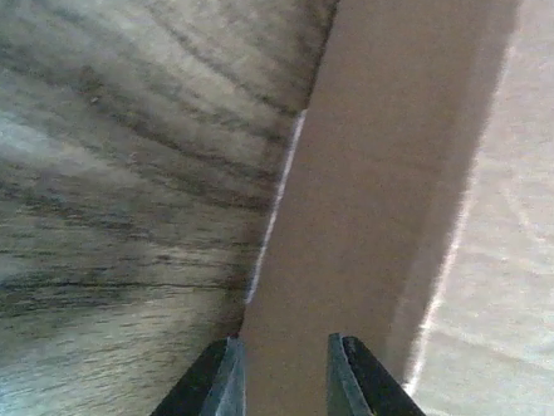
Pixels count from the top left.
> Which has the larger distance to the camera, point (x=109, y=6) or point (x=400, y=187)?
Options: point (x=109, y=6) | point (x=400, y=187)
point (x=400, y=187)
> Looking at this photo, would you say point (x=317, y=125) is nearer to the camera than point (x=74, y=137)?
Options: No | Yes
No
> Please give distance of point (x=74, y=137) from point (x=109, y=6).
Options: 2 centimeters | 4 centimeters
2 centimeters
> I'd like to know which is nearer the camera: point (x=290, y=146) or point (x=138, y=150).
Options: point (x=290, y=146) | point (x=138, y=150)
point (x=138, y=150)
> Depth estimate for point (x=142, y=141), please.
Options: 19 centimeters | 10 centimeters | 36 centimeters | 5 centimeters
10 centimeters
